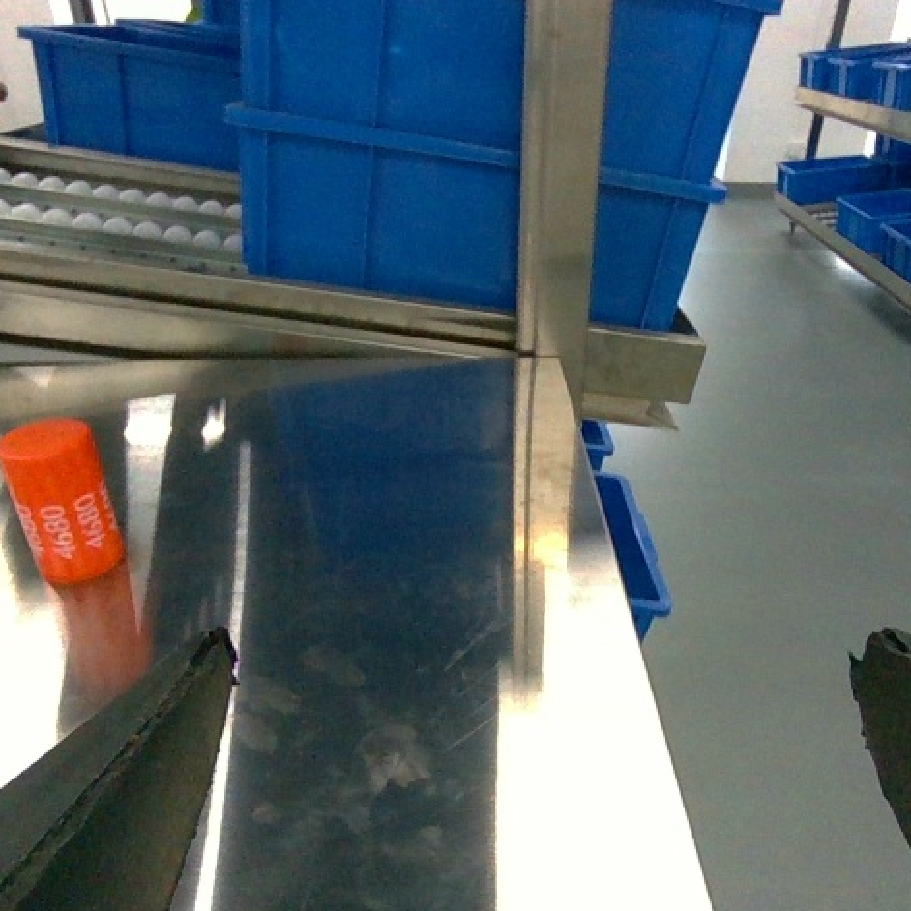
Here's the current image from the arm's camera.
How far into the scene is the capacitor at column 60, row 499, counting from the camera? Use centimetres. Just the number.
41.1
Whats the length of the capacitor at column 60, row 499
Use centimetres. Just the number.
9.5
